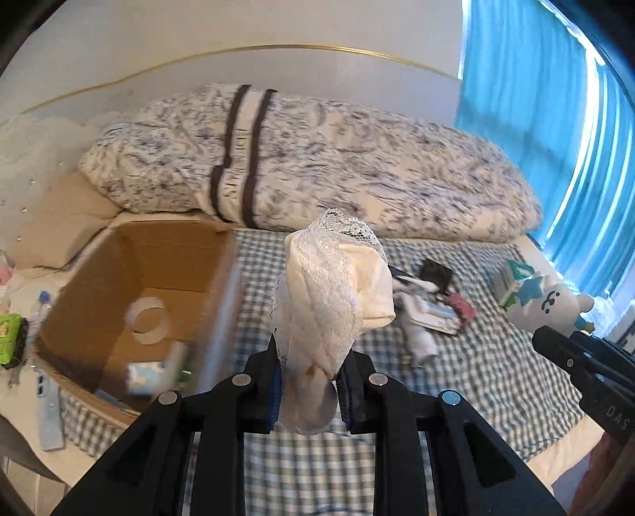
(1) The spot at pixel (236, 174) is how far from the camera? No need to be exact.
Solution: The scene depth at the spot at pixel (236, 174) is 0.56m.
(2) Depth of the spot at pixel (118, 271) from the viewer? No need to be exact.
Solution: The spot at pixel (118, 271) has a depth from the camera of 0.32m.
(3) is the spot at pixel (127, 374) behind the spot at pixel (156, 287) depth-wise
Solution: No
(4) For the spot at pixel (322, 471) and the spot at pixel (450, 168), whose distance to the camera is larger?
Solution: As for the spot at pixel (322, 471) and the spot at pixel (450, 168), the farther away is the spot at pixel (450, 168).
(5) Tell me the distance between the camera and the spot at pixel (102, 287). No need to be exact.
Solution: The scene depth at the spot at pixel (102, 287) is 0.28m.
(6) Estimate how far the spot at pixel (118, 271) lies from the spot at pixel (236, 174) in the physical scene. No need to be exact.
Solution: The distance separating the spot at pixel (236, 174) and the spot at pixel (118, 271) is roughly 0.36m.
